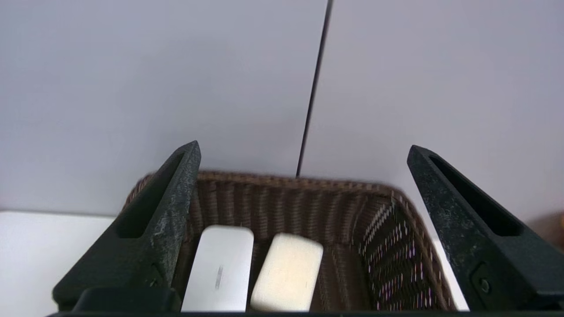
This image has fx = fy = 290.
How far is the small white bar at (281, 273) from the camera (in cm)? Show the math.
True size ≈ 6.1 cm
Opposite edges: (261, 268), (316, 282)
Size in pixels = √((316 − 261)² + (282 − 268)²) = 57 px
Distance from the camera = focal length × true size ÷ size in pixels = 290 × 6.1 ÷ 57 = 31.0 cm
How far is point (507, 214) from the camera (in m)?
0.080
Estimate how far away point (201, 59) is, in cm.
23.2
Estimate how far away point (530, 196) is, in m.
0.341
